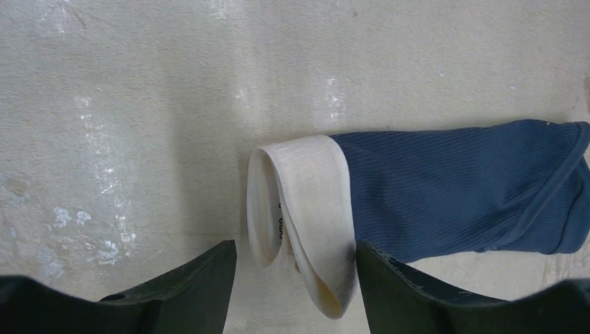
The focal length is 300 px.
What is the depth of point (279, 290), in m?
0.177
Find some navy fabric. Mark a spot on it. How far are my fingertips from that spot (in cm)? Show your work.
Where the fingertips would meet: pixel (295, 245), depth ~ 14.6 cm
Navy fabric: pixel (478, 189), depth ~ 17.6 cm
Forward = object depth - fingertip depth = 17.6 - 14.6 = 3.0 cm
Right of the fingertips ~ 10.7 cm
Down from the fingertips ~ -2.5 cm
Distance = sqrt(forward**2 + right**2 + down**2) = sqrt(3.0**2 + 10.7**2 + (-2.5)**2) = 11.4 cm
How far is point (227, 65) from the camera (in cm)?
13.8
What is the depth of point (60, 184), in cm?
13.0
